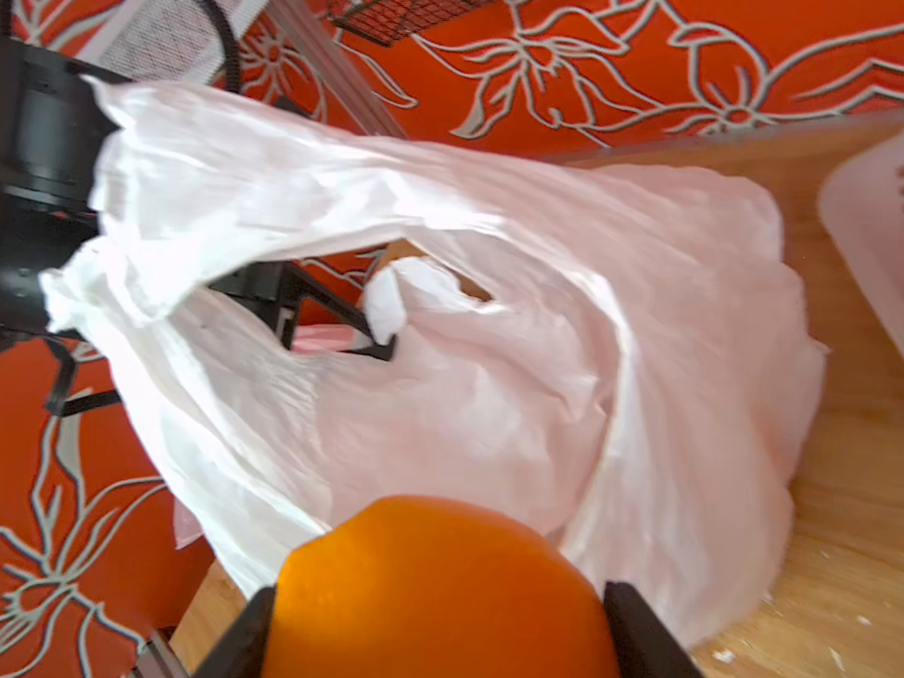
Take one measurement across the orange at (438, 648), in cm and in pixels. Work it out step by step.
Real span ≈ 5.1 cm
Edges: (267, 648), (613, 648)
Span in the image = 613 - 267 = 346 px
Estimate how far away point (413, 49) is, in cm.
71.9
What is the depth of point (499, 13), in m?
0.615
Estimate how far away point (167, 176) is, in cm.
18.4
